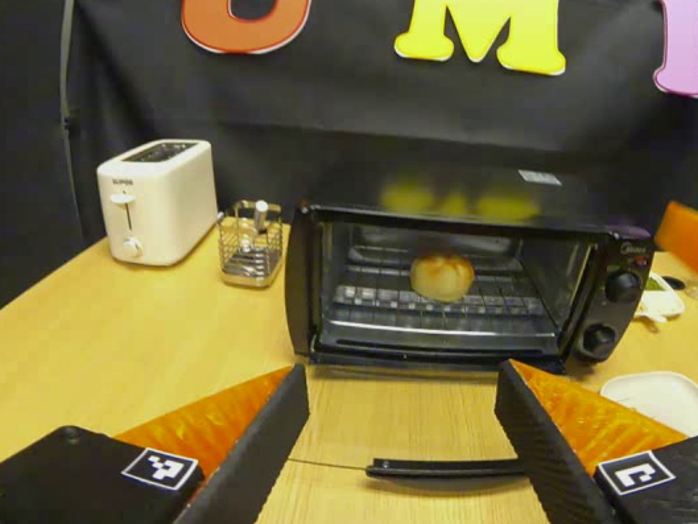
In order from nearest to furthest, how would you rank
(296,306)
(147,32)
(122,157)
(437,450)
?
1. (437,450)
2. (296,306)
3. (122,157)
4. (147,32)

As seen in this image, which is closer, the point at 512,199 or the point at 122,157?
the point at 512,199

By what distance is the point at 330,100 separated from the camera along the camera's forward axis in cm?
68.1

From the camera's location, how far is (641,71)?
0.577 metres

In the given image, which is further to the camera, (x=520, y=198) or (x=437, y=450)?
(x=520, y=198)

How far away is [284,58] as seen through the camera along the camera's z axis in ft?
2.148

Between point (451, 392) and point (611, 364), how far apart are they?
0.184 meters

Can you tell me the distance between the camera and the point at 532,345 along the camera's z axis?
38.1cm

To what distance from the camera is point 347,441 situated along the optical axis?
320 millimetres

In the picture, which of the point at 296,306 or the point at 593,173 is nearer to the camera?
the point at 296,306

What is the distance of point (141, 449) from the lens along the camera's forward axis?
84mm

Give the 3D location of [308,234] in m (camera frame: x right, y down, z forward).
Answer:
(-0.032, -0.024, 0.326)

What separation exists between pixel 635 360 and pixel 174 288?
1.815 feet

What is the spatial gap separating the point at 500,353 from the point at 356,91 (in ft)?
1.764

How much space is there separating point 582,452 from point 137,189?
53.0 centimetres

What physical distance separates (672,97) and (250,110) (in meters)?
0.828

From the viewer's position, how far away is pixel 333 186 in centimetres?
37.4

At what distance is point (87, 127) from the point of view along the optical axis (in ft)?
2.382

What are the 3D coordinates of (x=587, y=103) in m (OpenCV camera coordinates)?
(0.430, -0.316, 0.622)

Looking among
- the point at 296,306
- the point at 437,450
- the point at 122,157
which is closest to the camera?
the point at 437,450

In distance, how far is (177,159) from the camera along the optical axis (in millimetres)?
517

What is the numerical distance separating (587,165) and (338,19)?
55.4 centimetres

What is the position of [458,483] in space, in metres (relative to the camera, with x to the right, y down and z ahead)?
(0.072, 0.195, 0.272)
